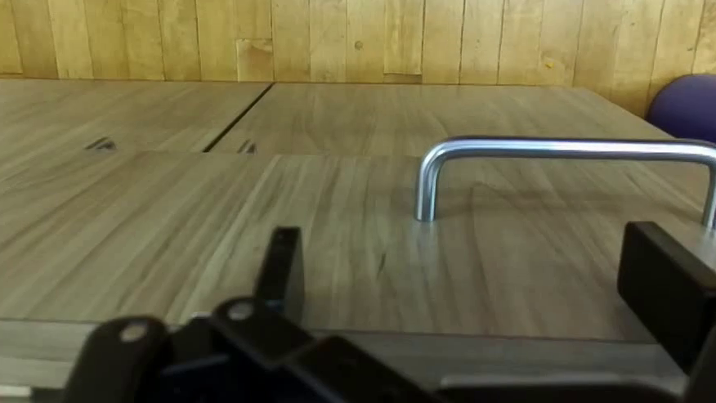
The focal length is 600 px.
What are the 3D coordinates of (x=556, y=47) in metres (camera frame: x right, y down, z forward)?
(0.282, -0.220, 0.855)

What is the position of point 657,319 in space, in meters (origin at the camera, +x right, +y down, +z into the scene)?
(0.071, 0.028, 0.145)

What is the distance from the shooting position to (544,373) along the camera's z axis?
0.581 feet

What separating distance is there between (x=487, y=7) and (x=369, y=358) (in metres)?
0.82

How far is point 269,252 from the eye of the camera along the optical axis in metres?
0.14

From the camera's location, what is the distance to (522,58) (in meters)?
0.86

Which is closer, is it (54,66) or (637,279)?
(637,279)

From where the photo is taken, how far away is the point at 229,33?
85.5cm

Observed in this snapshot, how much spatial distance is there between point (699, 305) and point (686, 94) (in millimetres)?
765

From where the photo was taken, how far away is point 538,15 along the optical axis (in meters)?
0.84

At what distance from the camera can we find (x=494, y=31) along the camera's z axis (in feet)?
2.79

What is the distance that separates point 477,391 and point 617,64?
87.1cm

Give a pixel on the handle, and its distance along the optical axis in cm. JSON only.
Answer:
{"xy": [572, 149], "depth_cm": 23.2}

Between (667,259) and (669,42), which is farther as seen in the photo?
(669,42)

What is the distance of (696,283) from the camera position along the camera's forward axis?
12.9cm

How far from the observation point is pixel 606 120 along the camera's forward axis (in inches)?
24.76

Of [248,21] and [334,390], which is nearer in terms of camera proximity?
[334,390]

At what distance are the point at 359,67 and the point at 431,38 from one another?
0.11 m
